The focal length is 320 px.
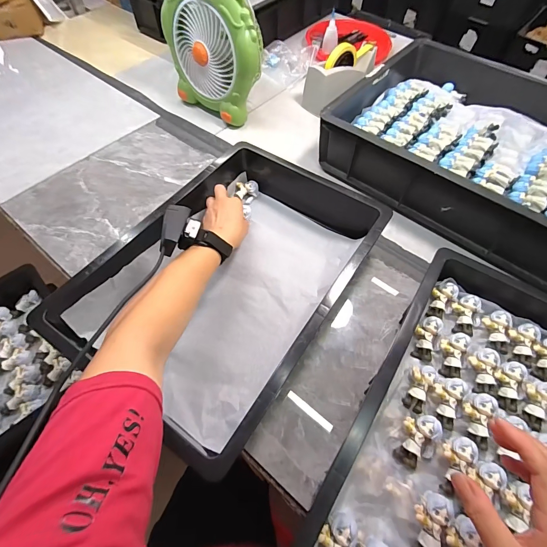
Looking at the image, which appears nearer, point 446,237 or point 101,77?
point 446,237

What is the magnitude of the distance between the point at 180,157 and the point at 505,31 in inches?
64.60

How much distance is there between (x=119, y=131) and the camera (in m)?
0.72

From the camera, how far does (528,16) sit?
1425mm

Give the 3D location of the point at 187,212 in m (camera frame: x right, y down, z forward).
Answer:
(-0.113, -0.080, 0.415)

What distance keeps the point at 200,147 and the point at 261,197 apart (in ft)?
0.69

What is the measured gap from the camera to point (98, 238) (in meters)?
0.57

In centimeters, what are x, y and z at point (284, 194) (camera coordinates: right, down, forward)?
(2.1, -15.5, 61.6)

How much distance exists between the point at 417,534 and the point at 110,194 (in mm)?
693

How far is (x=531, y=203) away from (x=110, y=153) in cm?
80.2

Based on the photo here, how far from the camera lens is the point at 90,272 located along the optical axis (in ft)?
1.38

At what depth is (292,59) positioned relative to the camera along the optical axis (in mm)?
837

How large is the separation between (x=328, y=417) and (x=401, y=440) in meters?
0.09

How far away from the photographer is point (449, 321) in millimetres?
461

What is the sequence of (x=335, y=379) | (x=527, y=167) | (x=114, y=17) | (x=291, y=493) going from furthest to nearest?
(x=114, y=17)
(x=527, y=167)
(x=335, y=379)
(x=291, y=493)

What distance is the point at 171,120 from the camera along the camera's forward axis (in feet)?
2.44

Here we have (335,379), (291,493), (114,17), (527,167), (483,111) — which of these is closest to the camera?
(291,493)

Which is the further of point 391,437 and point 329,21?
point 329,21

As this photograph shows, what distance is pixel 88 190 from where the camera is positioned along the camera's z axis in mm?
619

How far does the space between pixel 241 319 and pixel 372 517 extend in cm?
28.7

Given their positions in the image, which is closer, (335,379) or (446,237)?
(335,379)

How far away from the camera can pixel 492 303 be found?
0.46 metres

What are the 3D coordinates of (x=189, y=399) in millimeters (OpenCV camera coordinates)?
(-108, 162, 406)
